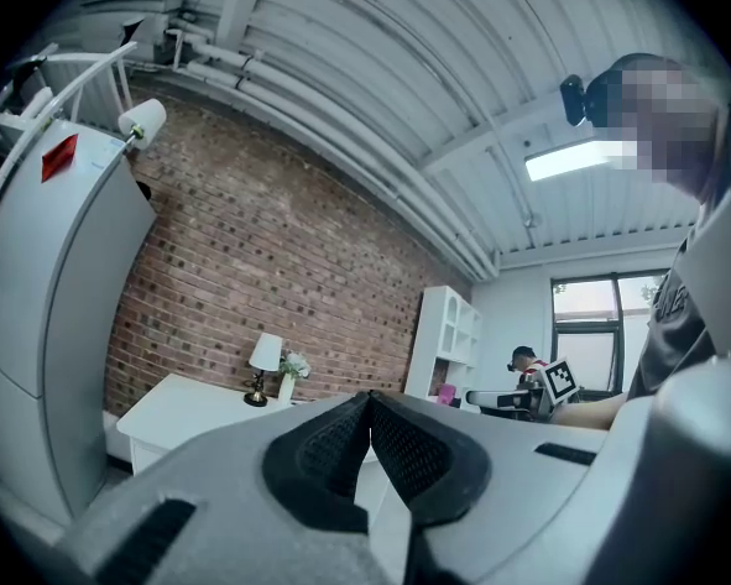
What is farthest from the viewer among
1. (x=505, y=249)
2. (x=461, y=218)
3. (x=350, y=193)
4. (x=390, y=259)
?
(x=505, y=249)

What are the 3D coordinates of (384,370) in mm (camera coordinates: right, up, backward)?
(161, -667, -1519)

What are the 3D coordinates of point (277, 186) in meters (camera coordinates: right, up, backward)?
(-0.593, 0.731, -1.113)

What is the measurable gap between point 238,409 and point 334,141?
1.753 meters

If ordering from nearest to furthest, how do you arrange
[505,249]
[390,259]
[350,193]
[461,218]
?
[350,193] → [390,259] → [461,218] → [505,249]

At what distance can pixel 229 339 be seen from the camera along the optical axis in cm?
88.5

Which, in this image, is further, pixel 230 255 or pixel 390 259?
pixel 390 259

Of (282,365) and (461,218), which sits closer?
(282,365)

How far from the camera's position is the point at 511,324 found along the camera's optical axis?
6.542 ft

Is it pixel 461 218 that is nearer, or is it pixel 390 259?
pixel 390 259

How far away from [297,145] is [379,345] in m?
1.754

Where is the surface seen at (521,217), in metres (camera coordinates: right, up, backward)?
(1.769, 0.873, -1.705)

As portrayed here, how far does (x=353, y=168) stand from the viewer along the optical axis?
57.60 inches

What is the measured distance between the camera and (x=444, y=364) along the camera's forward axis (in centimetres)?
190.2

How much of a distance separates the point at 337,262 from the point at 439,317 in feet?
3.256

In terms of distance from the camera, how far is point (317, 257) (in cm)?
125.4

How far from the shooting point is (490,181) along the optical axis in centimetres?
147.4

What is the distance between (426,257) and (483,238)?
2.900ft

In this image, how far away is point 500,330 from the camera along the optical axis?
206.4 centimetres

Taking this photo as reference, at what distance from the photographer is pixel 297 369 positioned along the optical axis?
94.5 centimetres

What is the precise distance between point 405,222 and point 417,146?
0.729 metres

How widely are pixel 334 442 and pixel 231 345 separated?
3.682 ft

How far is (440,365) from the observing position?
186.2 centimetres
